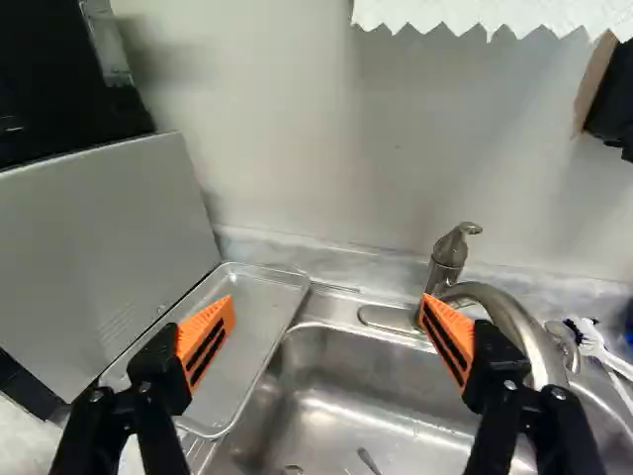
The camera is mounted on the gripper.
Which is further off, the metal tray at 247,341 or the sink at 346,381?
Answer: The sink
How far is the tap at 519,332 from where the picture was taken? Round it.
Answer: Approx. 20 cm
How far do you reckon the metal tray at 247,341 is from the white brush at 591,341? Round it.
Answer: Approx. 58 cm
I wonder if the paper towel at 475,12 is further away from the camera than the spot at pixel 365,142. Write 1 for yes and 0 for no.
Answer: 0
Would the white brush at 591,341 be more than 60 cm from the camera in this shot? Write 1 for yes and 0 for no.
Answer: 0
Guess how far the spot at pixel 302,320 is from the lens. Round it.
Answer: Approx. 47 cm
